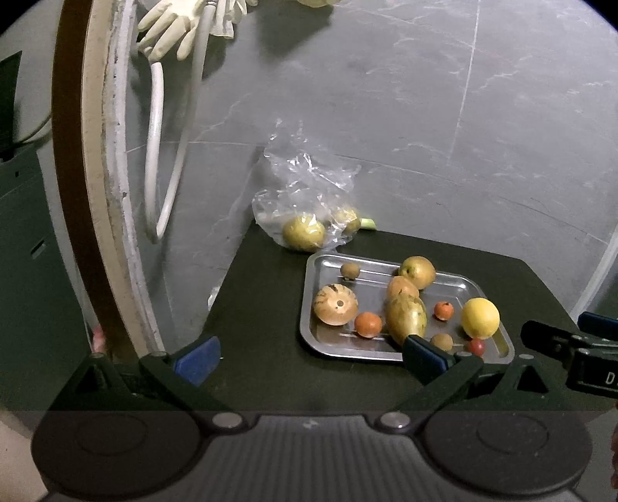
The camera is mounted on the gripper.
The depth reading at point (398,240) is 22.9 inches.
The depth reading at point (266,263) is 17.5 inches.
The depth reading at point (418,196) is 22.3 inches.
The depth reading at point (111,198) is 17.0 inches.
